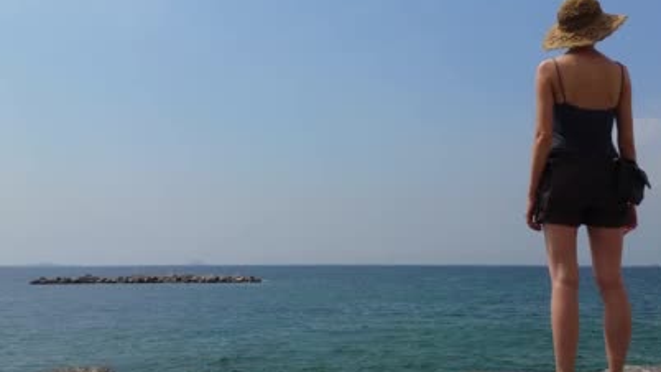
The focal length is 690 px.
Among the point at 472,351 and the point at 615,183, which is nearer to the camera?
the point at 615,183

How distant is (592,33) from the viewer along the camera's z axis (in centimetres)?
479

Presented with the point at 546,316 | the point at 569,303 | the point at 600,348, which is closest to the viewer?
the point at 569,303

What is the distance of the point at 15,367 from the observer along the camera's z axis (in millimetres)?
23387

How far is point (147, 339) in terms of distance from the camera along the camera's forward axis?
31.3 meters

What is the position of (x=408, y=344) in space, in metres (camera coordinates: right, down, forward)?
(3.11, 6.29, 27.37)

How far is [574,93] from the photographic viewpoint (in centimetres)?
466

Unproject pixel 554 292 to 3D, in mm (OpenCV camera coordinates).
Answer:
(1550, 732, 4711)

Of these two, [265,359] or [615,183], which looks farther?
[265,359]

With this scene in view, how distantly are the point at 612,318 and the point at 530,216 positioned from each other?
90cm

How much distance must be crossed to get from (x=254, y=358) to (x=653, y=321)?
26.8m

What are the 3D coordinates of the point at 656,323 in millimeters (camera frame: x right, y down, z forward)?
(18708, 7871, 38804)

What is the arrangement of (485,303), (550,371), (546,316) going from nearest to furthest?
(550,371)
(546,316)
(485,303)

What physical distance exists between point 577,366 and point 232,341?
15.7 m

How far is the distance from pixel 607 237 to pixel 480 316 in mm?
38911

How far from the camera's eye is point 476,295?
7215 centimetres

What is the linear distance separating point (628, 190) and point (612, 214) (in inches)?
8.0

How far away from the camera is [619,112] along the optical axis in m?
4.83

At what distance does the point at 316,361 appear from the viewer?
23.2 metres

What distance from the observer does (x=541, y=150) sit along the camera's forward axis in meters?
4.65

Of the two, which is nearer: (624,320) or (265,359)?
(624,320)

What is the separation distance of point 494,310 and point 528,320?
30.6ft

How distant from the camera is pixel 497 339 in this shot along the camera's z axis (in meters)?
28.7
